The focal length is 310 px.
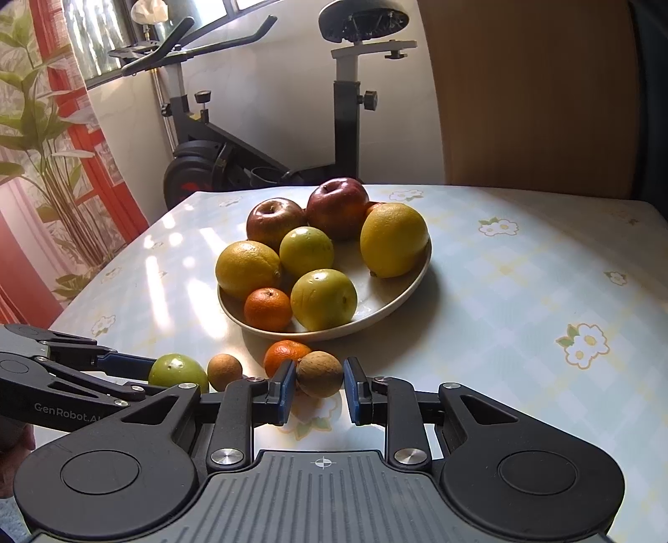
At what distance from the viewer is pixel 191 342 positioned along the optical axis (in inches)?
10.71

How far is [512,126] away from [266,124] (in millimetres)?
994

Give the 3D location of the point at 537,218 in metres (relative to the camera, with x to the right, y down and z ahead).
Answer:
(0.246, -0.083, 0.283)

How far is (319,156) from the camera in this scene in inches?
43.33

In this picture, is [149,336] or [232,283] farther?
[149,336]

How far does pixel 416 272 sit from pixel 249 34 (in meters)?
1.124

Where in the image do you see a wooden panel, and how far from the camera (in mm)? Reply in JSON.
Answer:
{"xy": [535, 91], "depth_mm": 266}

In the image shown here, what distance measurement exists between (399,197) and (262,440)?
0.329 metres

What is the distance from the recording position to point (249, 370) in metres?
0.232

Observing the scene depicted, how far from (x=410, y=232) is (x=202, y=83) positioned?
49.92 inches

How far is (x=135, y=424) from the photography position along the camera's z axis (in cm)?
6.1

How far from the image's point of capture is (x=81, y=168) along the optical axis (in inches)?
24.91

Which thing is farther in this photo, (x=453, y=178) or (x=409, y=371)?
(x=453, y=178)

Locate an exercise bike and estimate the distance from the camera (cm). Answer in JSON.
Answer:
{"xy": [234, 154], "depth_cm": 89.5}

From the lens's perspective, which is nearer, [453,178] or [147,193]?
[453,178]

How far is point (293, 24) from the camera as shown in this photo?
0.759m

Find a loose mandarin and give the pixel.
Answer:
(284, 353)

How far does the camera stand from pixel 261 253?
25.7 centimetres

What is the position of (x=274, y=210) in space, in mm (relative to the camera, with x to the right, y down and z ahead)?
(-45, -81, 300)

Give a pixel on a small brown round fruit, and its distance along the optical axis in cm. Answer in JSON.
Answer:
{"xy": [320, 374], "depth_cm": 13.8}

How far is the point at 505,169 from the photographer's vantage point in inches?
14.23
